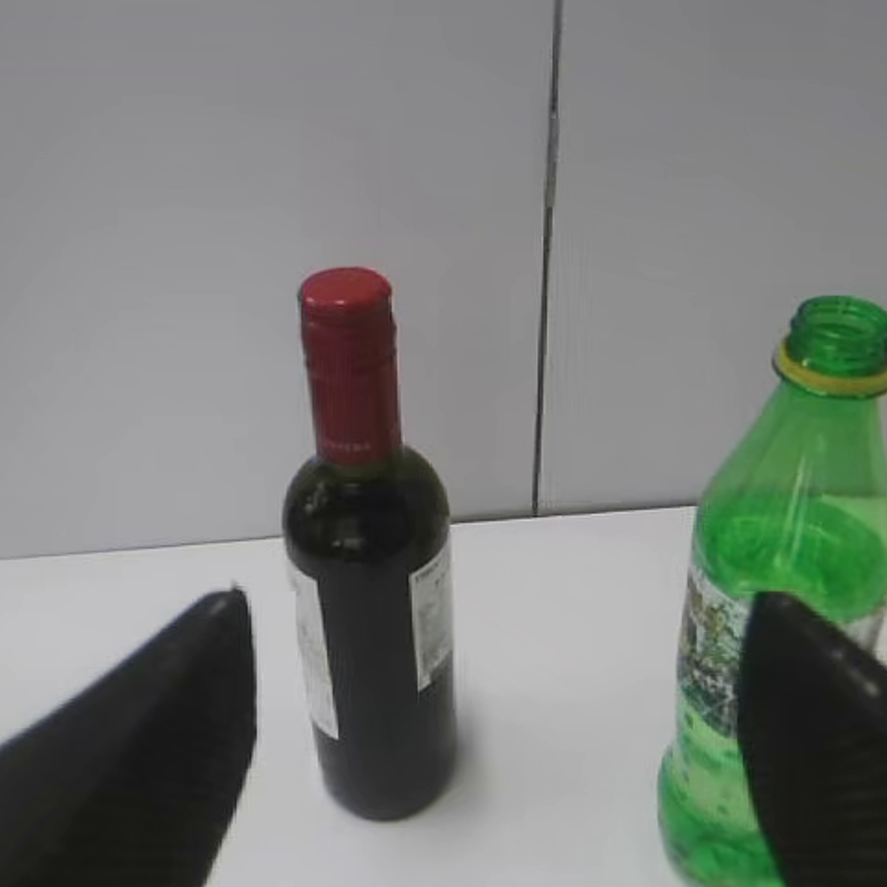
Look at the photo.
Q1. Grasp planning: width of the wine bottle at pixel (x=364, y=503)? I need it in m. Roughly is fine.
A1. About 0.05 m

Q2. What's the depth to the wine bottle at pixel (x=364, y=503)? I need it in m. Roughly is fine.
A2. About 0.30 m

